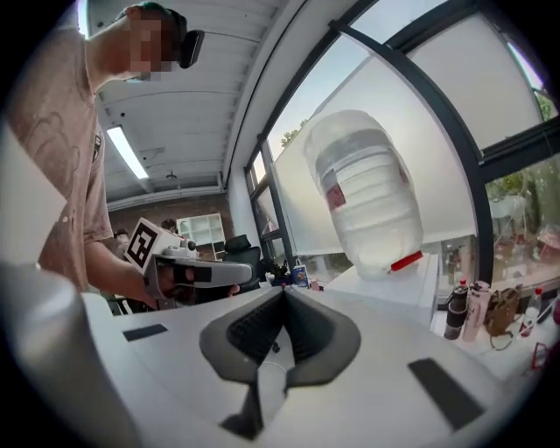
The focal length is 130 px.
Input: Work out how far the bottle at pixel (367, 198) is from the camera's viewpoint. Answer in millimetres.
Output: approx. 260 mm
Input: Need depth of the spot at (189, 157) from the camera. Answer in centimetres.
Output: approx. 204.6 cm
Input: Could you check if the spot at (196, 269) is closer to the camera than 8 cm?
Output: no
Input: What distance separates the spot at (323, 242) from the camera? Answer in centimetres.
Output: approx. 117.3 cm
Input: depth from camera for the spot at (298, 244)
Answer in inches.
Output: approx. 59.7 in
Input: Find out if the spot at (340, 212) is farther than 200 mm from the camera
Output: yes
